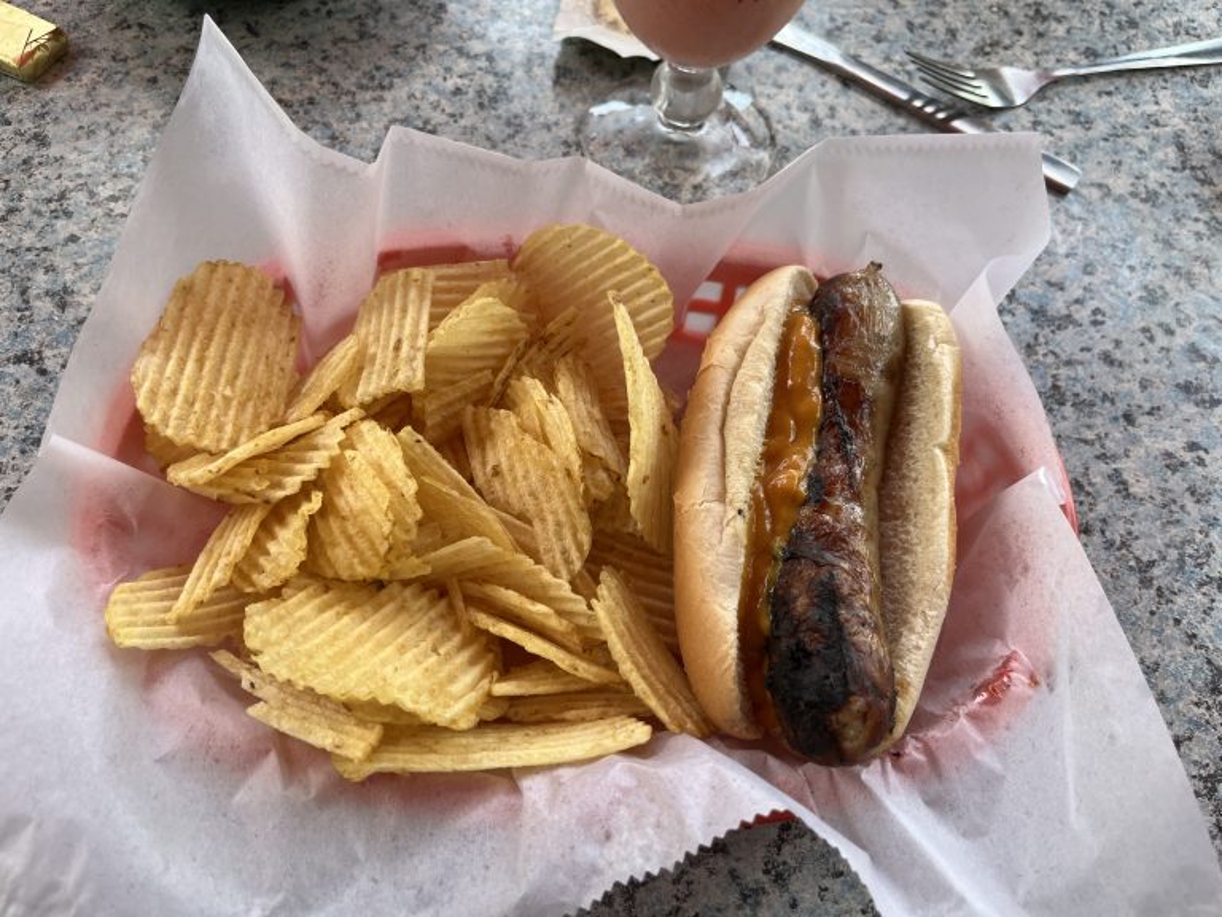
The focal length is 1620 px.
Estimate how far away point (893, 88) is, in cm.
64.7
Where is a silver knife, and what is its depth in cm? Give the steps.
Pixel: (909, 96)
Edge pixels: (778, 32), (1078, 179)
Size in pixels = √((1078 - 778)² + (179 - 32)²) = 334 px
Actual size ≈ 13.3 cm
Distance = focal length · actual size / size in pixels = 1620 · 13.3 / 334 = 64.5 cm
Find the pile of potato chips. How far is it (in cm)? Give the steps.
Pixel: (430, 508)
Edge pixels: (139, 408), (669, 585)
Size in pixels = √((669 - 139)² + (585 - 408)²) = 559 px
Actual size ≈ 16.0 cm
Distance = focal length · actual size / size in pixels = 1620 · 16.0 / 559 = 46.4 cm
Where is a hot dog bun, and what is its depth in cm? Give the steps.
Pixel: (737, 467)
Edge pixels: (785, 734), (813, 280)
Size in pixels = √((813 - 785)² + (734 - 280)²) = 455 px
Actual size ≈ 13.1 cm
Distance = focal length · actual size / size in pixels = 1620 · 13.1 / 455 = 46.6 cm
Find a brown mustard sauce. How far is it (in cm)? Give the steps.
Pixel: (780, 491)
Edge pixels: (758, 720), (805, 306)
Size in pixels = √((805 - 758)² + (720 - 306)²) = 417 px
Actual size ≈ 11.7 cm
Distance = focal length · actual size / size in pixels = 1620 · 11.7 / 417 = 45.5 cm
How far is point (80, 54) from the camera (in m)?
0.621
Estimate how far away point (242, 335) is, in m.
0.484
